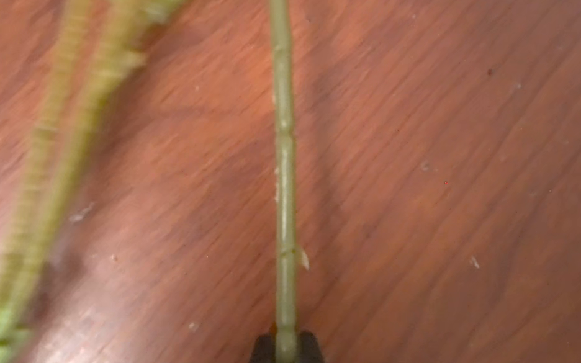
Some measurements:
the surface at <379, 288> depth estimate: 4.2 inches.
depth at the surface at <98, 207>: 3.8 inches.
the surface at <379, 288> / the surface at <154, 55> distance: 3.0 inches.
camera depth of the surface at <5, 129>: 3.6 inches.
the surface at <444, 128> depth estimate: 4.1 inches.
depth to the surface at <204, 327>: 4.0 inches.
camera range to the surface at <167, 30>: 3.7 inches.
